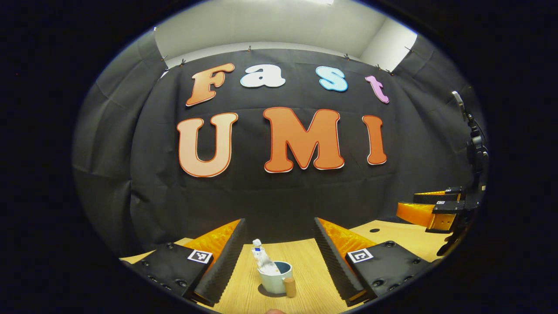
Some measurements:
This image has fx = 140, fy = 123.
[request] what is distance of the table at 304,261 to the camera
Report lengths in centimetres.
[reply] 41.7 cm
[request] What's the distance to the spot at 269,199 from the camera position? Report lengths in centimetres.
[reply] 58.0 cm
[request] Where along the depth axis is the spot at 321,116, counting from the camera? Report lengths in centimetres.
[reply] 65.5 cm
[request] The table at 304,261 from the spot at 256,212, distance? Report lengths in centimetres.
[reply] 32.9 cm
